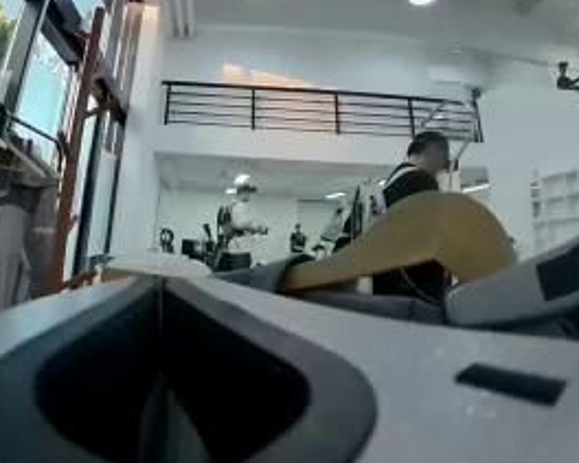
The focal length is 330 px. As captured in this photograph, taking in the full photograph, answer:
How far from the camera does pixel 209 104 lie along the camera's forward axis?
5.002m

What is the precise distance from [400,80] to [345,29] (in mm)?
1327

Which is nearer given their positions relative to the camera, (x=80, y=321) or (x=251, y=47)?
(x=80, y=321)

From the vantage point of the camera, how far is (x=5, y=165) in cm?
89.1

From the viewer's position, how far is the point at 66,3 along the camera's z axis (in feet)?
4.978

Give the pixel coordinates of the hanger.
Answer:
[428, 242]

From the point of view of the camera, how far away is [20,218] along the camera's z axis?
980 mm

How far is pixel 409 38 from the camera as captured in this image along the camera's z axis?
5.641 metres

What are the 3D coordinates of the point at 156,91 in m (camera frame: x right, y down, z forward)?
(-1.899, -2.053, 4.359)

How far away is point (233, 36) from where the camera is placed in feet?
16.748

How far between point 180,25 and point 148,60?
1.352 m

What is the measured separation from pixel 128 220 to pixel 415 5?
238.73 inches

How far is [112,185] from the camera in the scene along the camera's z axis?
3.779 metres

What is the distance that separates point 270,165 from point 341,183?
1.396m

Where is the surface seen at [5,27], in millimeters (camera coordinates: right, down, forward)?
(-1494, -1049, 1102)

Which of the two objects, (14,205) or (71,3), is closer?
(14,205)

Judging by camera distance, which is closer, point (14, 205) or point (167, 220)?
point (14, 205)

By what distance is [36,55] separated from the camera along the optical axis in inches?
56.57
